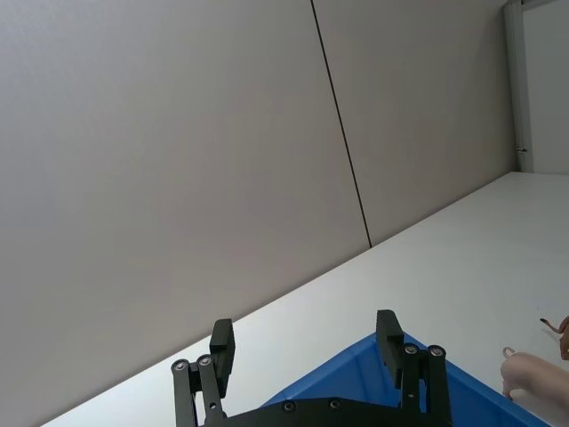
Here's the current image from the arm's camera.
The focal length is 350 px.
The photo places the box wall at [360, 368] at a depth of 324mm.
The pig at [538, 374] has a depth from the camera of 280mm.
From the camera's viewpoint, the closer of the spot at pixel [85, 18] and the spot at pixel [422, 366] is the spot at pixel [422, 366].
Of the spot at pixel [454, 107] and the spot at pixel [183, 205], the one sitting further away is the spot at pixel [454, 107].
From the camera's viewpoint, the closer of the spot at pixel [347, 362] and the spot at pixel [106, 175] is the spot at pixel [347, 362].
